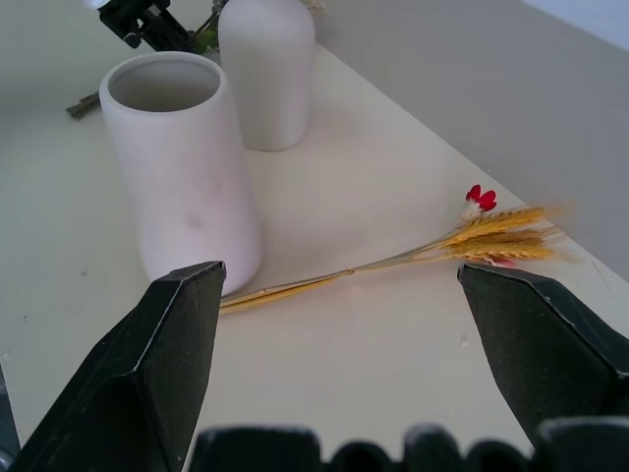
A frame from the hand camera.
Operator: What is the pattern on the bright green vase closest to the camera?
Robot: The closest vase is not bright green; it is plain and whitish.
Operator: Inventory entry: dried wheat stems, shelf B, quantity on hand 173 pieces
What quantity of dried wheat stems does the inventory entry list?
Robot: The entry lists 173 pieces.
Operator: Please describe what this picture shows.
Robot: Two pale vases stand on a white surface beside a thin bunch of wheat-like stems with a bit of red, with black gripper jaws in the foreground.
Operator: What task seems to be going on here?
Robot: Arranging dried stems in vases
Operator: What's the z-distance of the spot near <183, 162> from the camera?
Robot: 18 cm
